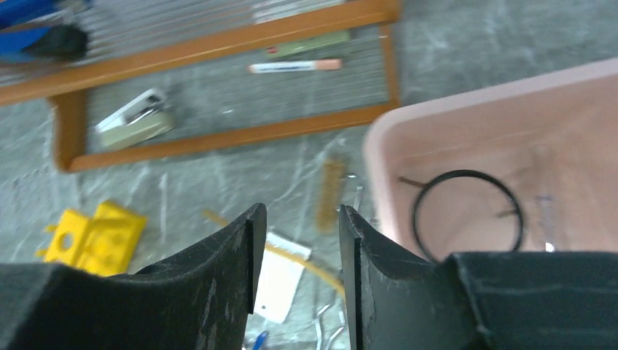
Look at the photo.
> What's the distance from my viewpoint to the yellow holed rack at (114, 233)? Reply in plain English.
Looks like 43.8cm.
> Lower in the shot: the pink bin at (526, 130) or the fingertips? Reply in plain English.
In the shot, the fingertips appear lower than the pink bin at (526, 130).
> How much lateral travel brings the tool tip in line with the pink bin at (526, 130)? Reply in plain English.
21.7cm to the right to line up with the pink bin at (526, 130).
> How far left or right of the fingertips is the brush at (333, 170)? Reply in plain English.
2.8cm to the right, more or less.
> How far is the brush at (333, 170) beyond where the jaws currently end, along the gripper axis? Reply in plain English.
Estimated 17.7cm.
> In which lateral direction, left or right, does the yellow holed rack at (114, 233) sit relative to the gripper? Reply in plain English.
Left, that's it.
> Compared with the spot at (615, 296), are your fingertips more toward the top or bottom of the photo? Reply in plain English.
The fingertips are nearer the top of the photo than the spot at (615, 296).
